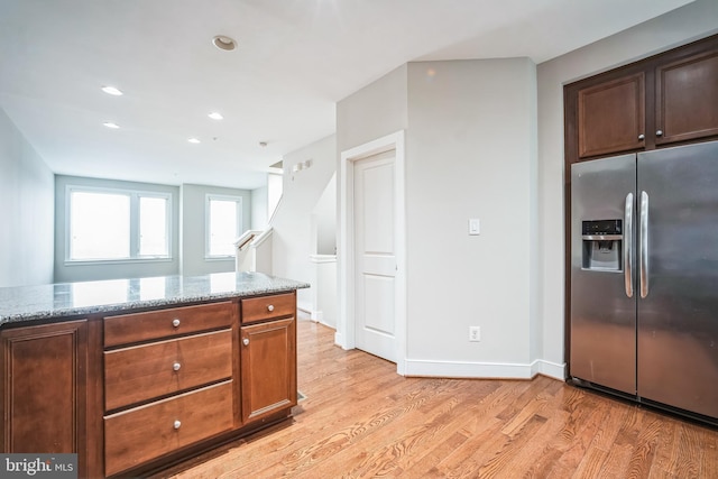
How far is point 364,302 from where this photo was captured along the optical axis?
10.5 ft

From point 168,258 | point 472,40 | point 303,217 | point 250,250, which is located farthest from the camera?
point 168,258

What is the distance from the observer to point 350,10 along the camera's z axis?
203 centimetres

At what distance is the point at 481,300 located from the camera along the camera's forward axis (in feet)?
8.55

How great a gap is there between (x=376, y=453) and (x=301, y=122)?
11.7ft

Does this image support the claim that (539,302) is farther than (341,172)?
No

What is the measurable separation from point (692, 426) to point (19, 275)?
7.07 meters

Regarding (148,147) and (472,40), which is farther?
(148,147)

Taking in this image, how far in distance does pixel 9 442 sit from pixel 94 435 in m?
0.26

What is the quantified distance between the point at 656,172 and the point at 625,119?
0.47 meters

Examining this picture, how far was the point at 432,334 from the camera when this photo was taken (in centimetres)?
267

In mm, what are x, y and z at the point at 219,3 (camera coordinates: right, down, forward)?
(-854, -1441, 1947)

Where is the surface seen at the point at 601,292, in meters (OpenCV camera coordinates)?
(1.75, 0.38, 2.29)

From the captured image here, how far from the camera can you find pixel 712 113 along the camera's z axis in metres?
1.93

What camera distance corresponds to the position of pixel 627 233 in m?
2.14

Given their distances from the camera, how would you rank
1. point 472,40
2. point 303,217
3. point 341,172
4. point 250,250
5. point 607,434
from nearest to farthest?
point 607,434, point 472,40, point 341,172, point 303,217, point 250,250

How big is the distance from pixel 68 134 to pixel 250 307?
461cm

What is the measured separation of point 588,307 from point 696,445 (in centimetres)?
89

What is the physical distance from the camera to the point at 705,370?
189 centimetres

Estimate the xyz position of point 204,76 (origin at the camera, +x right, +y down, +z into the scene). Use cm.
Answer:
(-137, -144, 283)

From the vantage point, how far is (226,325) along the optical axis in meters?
1.70

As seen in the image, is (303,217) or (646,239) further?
(303,217)

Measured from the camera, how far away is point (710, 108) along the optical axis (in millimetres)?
1939
